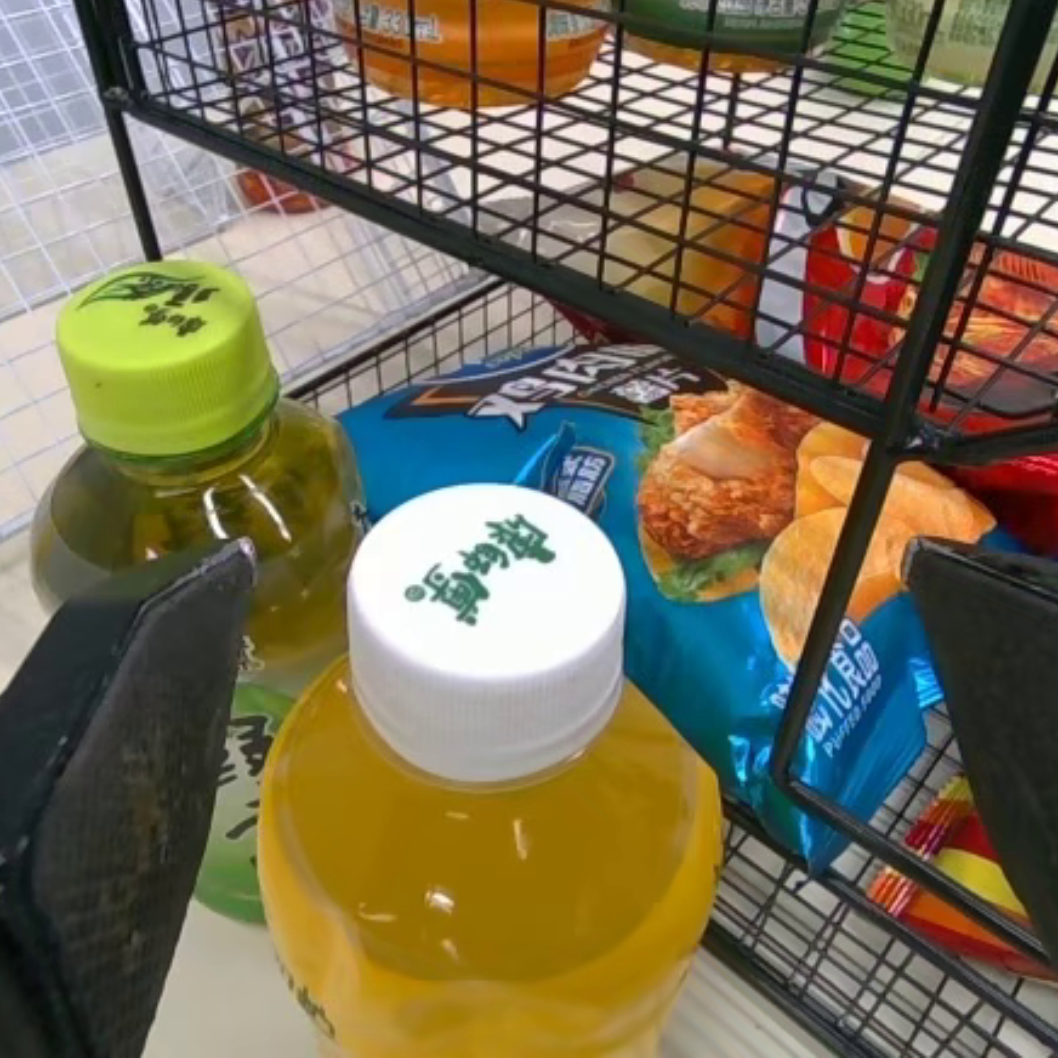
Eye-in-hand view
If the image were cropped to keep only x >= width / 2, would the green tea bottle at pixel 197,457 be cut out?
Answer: yes
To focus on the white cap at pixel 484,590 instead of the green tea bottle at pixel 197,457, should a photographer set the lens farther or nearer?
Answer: nearer
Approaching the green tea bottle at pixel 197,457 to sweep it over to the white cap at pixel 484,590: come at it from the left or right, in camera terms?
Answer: left
